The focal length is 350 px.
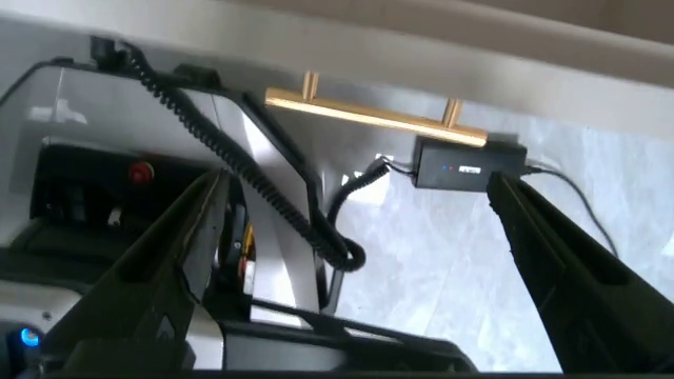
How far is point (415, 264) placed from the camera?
864mm

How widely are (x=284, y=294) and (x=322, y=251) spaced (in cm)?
10.6

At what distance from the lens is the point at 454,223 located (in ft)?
2.64

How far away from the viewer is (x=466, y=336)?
3.274 ft

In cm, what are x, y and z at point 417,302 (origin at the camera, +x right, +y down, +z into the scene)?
(22.2, 30.8, 92.9)

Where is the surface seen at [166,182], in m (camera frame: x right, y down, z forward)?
(-0.218, -0.008, 0.442)

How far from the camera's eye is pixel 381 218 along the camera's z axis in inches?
31.58

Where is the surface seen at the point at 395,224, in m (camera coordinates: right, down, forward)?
(0.140, 0.084, 0.809)

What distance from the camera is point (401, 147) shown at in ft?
2.39

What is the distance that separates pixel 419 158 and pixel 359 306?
46.0 cm

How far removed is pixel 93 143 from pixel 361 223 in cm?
54.7

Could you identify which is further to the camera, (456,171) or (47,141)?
(456,171)

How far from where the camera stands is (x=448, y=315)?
3.127 ft

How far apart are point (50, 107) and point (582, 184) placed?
1.01 metres

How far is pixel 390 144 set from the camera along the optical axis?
72.3 cm

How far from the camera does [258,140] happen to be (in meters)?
0.44

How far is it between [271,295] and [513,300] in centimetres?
70.1

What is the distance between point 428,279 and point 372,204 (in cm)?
27.3

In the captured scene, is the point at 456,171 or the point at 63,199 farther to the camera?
the point at 456,171

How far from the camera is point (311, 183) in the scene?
47.4 centimetres

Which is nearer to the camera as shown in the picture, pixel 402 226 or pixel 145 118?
pixel 145 118
